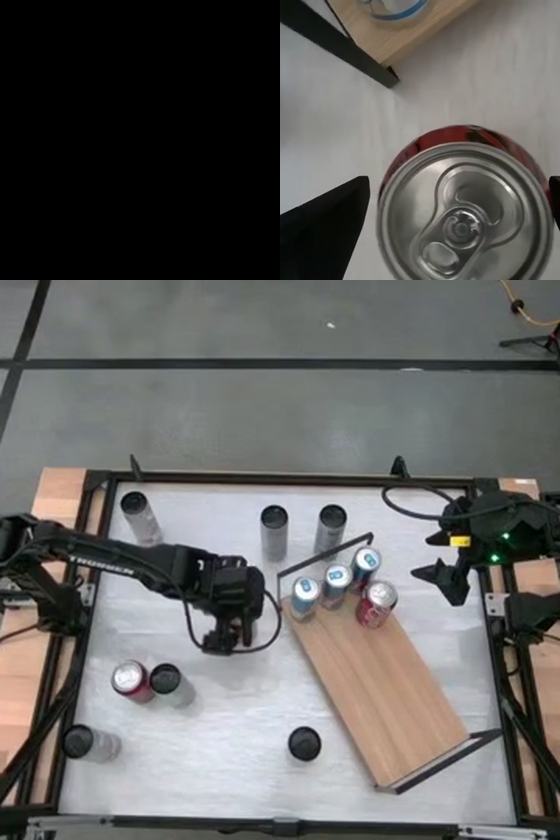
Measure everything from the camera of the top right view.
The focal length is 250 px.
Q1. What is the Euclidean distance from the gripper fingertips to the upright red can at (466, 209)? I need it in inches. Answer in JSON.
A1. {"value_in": 1.1}

